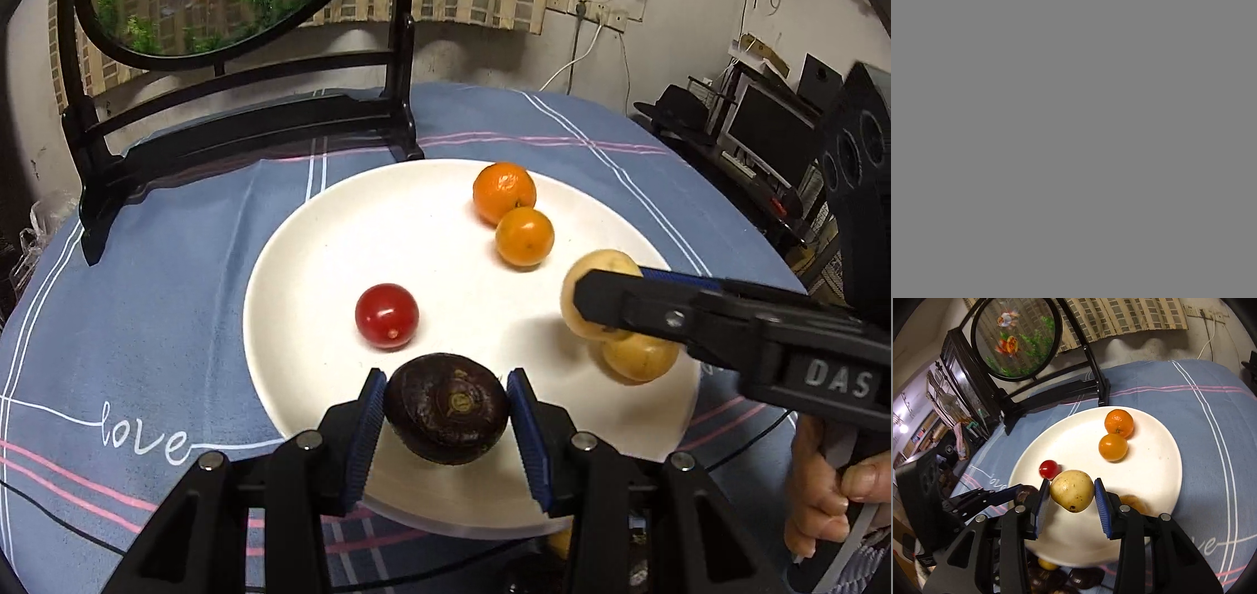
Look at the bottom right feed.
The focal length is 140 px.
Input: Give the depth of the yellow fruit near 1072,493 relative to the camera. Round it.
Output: 0.10 m
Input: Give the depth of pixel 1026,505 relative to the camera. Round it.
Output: 0.08 m
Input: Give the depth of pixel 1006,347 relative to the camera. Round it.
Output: 0.28 m
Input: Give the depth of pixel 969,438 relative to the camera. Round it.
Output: 1.60 m
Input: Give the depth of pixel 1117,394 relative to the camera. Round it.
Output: 0.30 m
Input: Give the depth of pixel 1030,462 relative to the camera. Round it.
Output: 0.25 m
